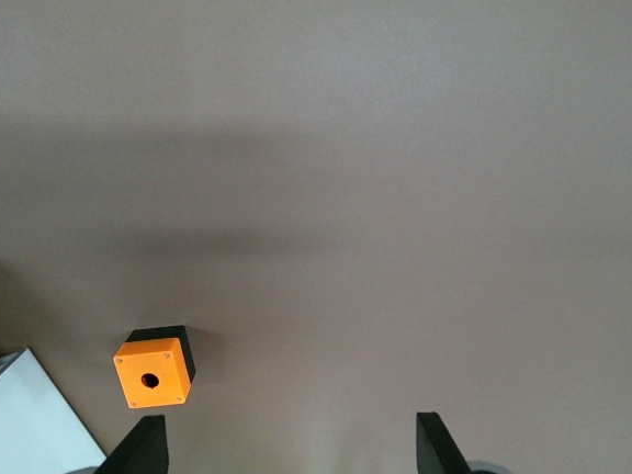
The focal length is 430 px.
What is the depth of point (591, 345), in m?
0.59
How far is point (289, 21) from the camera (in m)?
0.43
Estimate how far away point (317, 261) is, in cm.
53.4
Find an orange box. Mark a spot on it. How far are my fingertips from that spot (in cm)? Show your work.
Where the fingertips would meet: pixel (291, 419), depth ≈ 16.4 cm
Orange box: pixel (155, 367), depth ≈ 51.1 cm
Ahead = object depth - fingertip depth = 51.1 - 16.4 = 34.7 cm
Right of the fingertips ≈ -18.8 cm
Down from the fingertips ≈ 6.3 cm
Total distance = sqrt(ahead^2 + right^2 + down^2) = sqrt(34.7^2 + (-18.8)^2 + 6.3^2) = 40.0 cm
